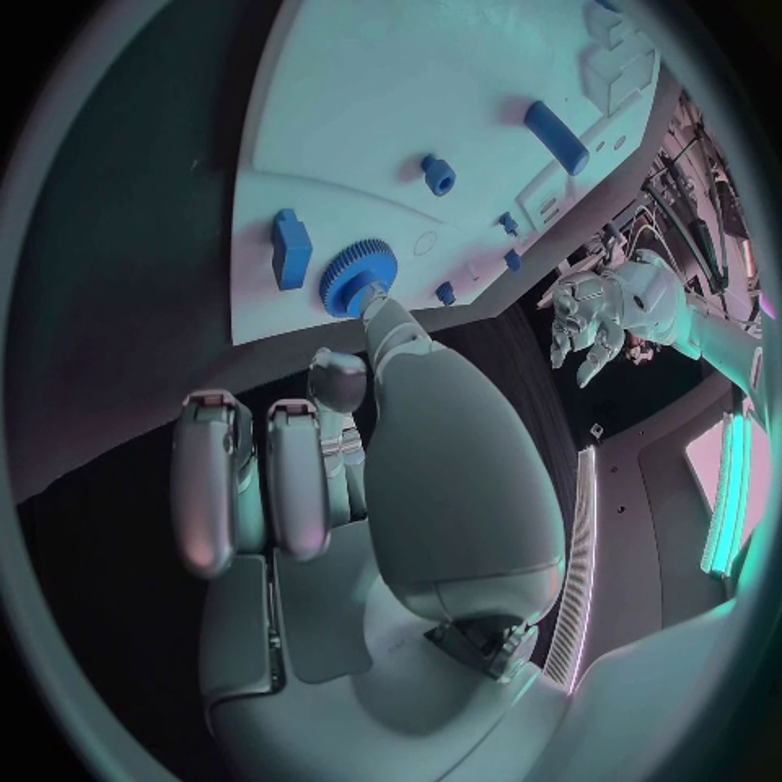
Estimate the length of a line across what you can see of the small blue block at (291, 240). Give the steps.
True span ≈ 3.1 cm
Edges: (289, 208), (294, 288)
Span in the image = √((294 − 289)² + (288 − 208)²) = 80 px
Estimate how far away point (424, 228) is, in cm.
14.5
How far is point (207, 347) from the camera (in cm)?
12.8
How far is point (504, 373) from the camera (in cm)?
122.2
